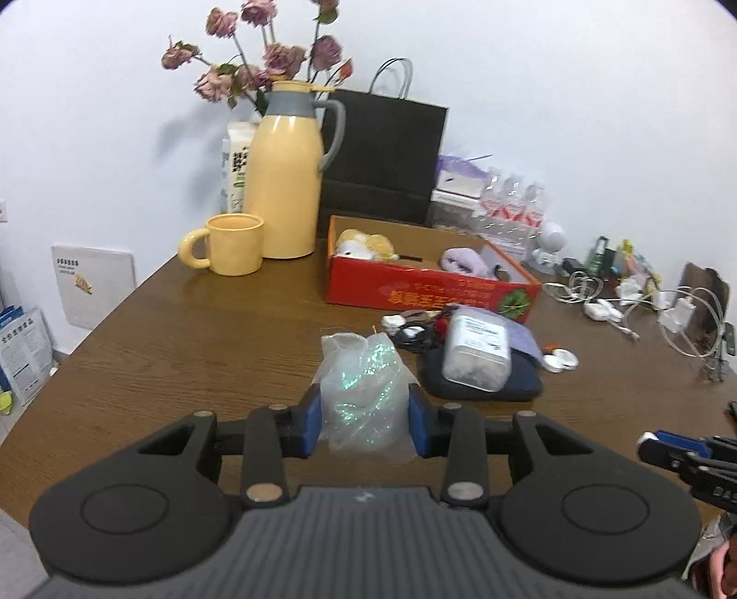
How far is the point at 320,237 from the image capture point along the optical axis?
702 mm

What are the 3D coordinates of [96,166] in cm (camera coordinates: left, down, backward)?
(79.1, -41.2, -70.6)

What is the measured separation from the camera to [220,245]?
0.472m

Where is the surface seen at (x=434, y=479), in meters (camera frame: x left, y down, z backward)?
(-0.055, 0.139, -0.252)

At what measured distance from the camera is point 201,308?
0.412 m

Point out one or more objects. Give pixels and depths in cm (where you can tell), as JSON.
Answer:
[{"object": "clear plastic bag", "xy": [363, 382]}, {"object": "yellow plush toy", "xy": [368, 243], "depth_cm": 58.5}]

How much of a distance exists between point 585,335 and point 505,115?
21.24 inches

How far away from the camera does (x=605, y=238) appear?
810mm

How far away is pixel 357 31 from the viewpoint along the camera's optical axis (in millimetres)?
596

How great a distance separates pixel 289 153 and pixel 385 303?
0.281 metres

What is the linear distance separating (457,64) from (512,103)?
0.541 ft

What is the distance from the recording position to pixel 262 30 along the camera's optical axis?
0.566 metres

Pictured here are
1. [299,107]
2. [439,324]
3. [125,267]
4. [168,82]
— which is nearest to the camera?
[439,324]

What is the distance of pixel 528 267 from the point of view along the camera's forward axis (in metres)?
0.824

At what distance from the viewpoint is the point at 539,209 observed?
0.769 meters

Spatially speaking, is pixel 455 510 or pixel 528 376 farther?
pixel 528 376

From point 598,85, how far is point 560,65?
0.427 ft

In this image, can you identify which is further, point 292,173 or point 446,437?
point 292,173
